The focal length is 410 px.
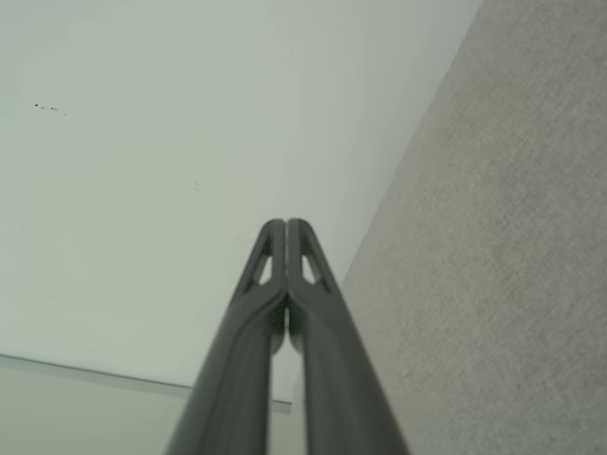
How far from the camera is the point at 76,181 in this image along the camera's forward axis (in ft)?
2.344

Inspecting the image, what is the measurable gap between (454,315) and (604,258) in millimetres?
112

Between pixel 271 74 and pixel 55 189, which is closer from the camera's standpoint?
pixel 271 74

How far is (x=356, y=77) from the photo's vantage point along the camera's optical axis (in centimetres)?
57.8

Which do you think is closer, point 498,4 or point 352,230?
point 498,4

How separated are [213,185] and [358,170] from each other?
0.249m

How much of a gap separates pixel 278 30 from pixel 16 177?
550 millimetres

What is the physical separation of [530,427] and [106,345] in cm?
94.8

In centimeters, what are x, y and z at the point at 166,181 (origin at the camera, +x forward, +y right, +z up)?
(70.4, -24.0, 8.2)

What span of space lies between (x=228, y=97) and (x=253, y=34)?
10.1cm

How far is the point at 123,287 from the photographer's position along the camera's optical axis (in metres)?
0.872

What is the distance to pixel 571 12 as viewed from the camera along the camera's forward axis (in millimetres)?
224

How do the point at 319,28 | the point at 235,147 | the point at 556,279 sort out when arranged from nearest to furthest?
the point at 556,279
the point at 319,28
the point at 235,147

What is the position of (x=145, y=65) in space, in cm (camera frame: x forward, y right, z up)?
(58.1, -23.3, 23.9)

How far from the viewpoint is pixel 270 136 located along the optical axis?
2.103 ft

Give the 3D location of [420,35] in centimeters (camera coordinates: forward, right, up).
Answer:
(53.9, 15.6, 25.6)

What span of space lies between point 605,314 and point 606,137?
0.078 meters

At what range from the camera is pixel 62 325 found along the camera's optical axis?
89.0 centimetres

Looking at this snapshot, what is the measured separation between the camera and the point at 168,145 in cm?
65.9

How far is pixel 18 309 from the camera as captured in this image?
0.857 m

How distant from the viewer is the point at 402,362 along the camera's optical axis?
333 mm

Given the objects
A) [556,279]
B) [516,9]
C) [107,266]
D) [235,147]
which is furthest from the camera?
[107,266]

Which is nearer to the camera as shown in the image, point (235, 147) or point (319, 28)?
point (319, 28)
